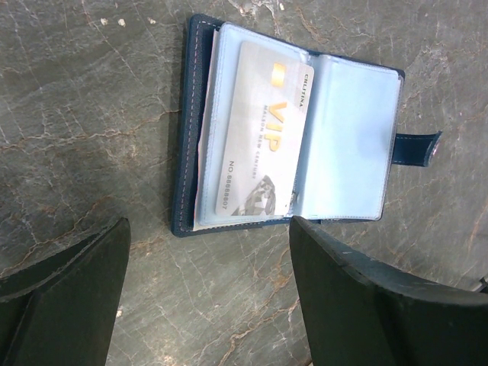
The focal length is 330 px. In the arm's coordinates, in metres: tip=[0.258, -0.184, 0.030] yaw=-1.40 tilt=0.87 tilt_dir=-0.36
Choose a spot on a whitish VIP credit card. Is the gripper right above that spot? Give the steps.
Whitish VIP credit card: pixel (273, 83)
Going straight down, the gripper lands at: (195, 219)
Offset right in the image ≈ 0.045 m
Offset up in the image ≈ 0.065 m
Image right, in the arm's axes = (cos(yaw), sin(yaw)) = (cos(-1.40), sin(-1.40)) = (0.170, -0.985)
Image up, in the arm's axes = (-sin(yaw), cos(yaw)) = (0.985, 0.170)
Move = offset right × image right + offset up × image up = 0.045 × (0.170, -0.985) + 0.065 × (0.985, 0.170) = (0.072, -0.033) m
New position = tip + move = (0.258, -0.184) + (0.072, -0.033) = (0.330, -0.217) m
Distance to move = √(0.072² + (-0.033)²) = 0.079 m
Lined up (within 0.02 m)? 0.079 ≥ 0.02, so no
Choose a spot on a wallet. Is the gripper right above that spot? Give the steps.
Wallet: pixel (351, 145)
Going straight down, the gripper lands at: (195, 219)
Offset right in the image ≈ 0.111 m
Offset up in the image ≈ 0.032 m
Image right, in the arm's axes = (cos(yaw), sin(yaw)) = (cos(-1.40), sin(-1.40)) = (0.170, -0.985)
Image up, in the arm's axes = (-sin(yaw), cos(yaw)) = (0.985, 0.170)
Move = offset right × image right + offset up × image up = 0.111 × (0.170, -0.985) + 0.032 × (0.985, 0.170) = (0.050, -0.104) m
New position = tip + move = (0.258, -0.184) + (0.050, -0.104) = (0.308, -0.288) m
Distance to move = √(0.050² + (-0.104)²) = 0.115 m
Lined up (within 0.02 m)? 0.115 ≥ 0.02, so no
